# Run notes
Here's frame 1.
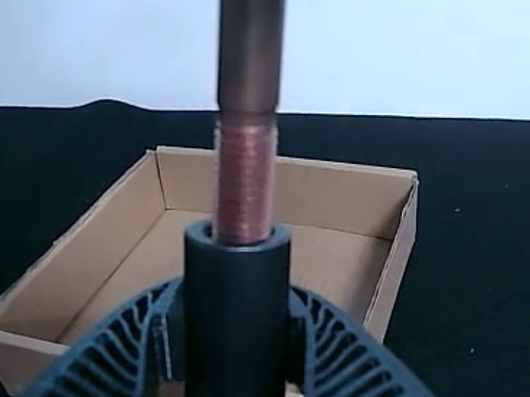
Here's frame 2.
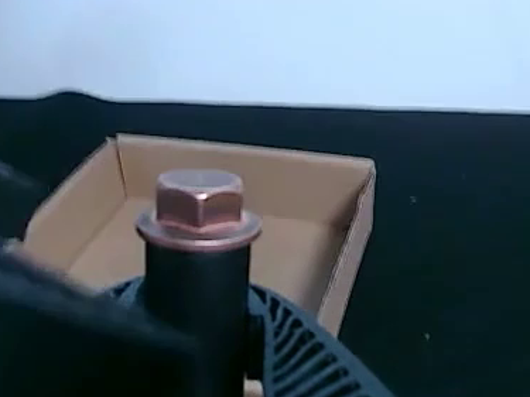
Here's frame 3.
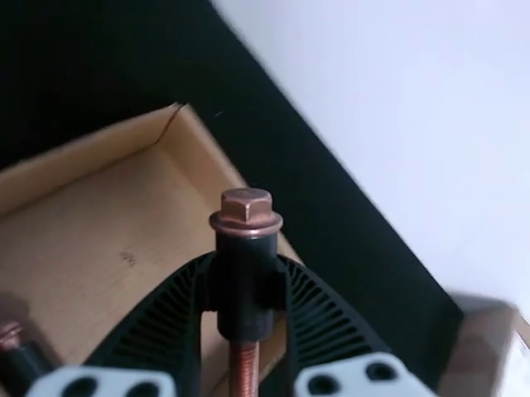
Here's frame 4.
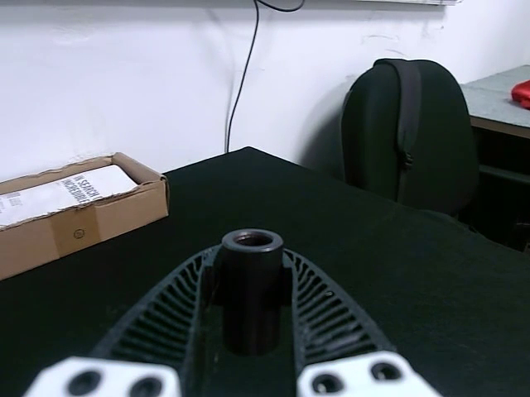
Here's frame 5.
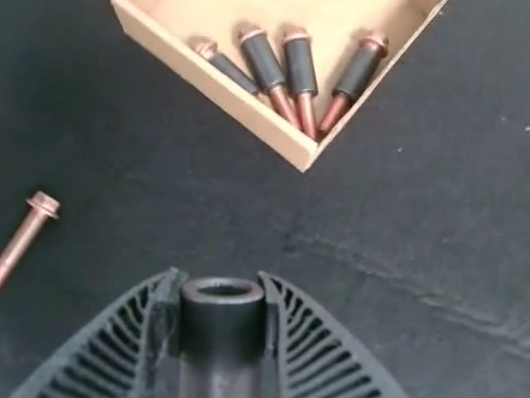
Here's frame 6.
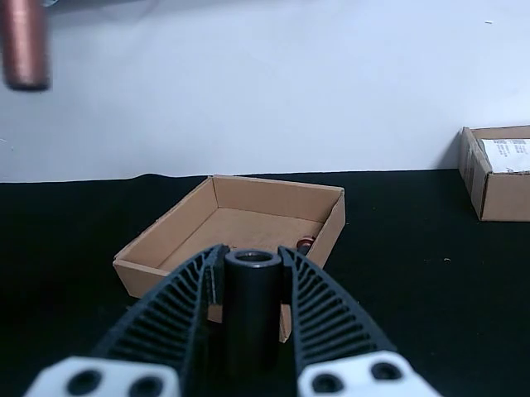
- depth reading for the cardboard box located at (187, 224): 39.6 centimetres
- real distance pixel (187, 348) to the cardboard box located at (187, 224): 31.7 centimetres
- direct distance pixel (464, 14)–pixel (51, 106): 53.5 centimetres
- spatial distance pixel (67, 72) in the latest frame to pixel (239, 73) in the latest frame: 23.9 centimetres
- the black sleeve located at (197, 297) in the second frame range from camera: 11.2 centimetres
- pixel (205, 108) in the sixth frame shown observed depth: 48.5 centimetres
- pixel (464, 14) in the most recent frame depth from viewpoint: 37.1 centimetres
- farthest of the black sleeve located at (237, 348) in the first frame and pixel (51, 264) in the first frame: pixel (51, 264) in the first frame
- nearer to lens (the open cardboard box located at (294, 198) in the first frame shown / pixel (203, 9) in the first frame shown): the open cardboard box located at (294, 198) in the first frame shown
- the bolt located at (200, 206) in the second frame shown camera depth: 10.8 centimetres
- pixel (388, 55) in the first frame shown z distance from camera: 46.1 centimetres
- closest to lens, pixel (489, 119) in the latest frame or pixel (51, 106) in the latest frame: pixel (489, 119) in the latest frame
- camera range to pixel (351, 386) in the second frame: 10.0 centimetres
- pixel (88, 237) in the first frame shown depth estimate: 33.6 centimetres
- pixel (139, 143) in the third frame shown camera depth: 24.5 centimetres
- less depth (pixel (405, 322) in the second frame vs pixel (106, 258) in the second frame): pixel (405, 322) in the second frame
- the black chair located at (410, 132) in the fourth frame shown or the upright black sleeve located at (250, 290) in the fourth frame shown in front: the upright black sleeve
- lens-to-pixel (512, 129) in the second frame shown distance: 43.5 centimetres
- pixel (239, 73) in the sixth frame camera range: 45.2 centimetres
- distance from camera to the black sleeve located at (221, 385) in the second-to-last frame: 12.4 centimetres
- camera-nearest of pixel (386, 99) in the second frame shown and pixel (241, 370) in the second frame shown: pixel (241, 370) in the second frame shown
